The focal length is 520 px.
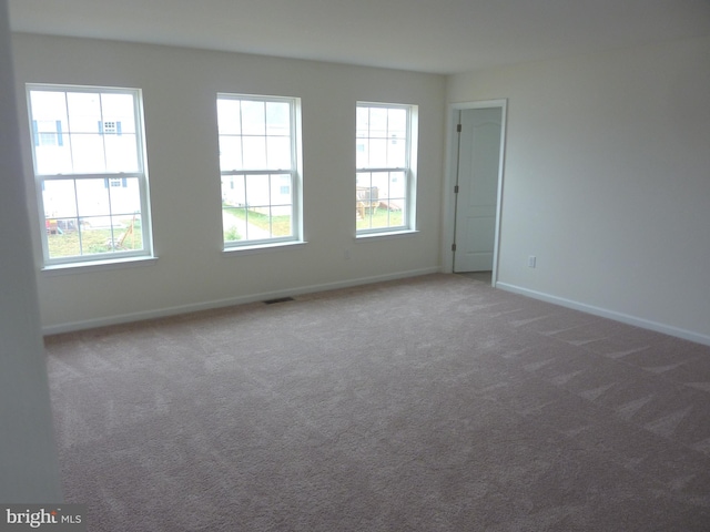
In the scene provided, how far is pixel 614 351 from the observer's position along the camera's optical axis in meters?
4.09

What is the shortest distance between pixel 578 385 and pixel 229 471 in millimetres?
2336

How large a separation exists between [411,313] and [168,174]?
8.51 ft

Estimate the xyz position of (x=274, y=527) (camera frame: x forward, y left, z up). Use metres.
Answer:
(2.19, 0.34, -1.10)

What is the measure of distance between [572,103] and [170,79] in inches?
146

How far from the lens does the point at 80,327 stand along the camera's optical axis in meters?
4.53

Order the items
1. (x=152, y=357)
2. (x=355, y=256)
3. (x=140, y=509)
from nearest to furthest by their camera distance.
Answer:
(x=140, y=509), (x=152, y=357), (x=355, y=256)

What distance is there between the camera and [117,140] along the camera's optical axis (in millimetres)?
4535

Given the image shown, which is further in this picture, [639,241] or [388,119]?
[388,119]

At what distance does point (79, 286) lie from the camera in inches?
176

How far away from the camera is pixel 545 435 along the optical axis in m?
2.90

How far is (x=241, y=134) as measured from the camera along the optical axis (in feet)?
16.8

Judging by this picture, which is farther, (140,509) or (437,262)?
(437,262)

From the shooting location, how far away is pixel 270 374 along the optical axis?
3674mm

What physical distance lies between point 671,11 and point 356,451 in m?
3.28

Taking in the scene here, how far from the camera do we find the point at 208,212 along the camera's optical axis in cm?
498

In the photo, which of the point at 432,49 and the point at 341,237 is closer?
the point at 432,49

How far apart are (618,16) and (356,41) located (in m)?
1.90

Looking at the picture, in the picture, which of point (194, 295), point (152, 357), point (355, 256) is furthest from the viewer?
point (355, 256)

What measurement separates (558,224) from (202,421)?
153 inches

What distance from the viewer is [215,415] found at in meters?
3.11

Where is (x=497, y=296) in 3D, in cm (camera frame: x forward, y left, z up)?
(564, -154, -33)

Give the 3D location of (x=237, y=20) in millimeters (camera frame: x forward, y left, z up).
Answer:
(3547, 797, 1673)
